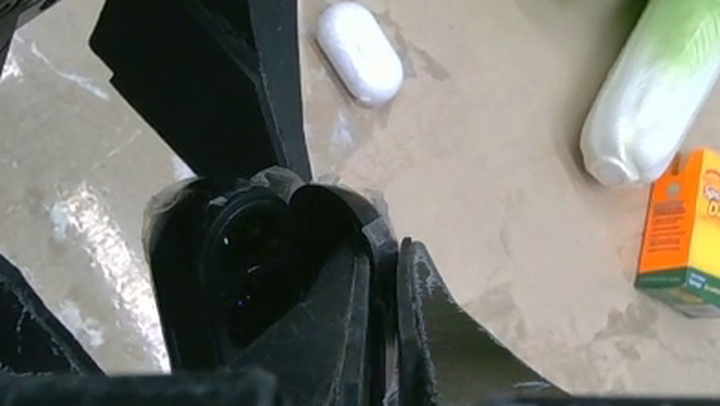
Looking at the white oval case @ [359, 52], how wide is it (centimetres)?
about 4.1 cm
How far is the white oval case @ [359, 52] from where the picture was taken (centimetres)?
about 44.0 cm
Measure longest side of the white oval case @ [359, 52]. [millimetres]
about 69 mm
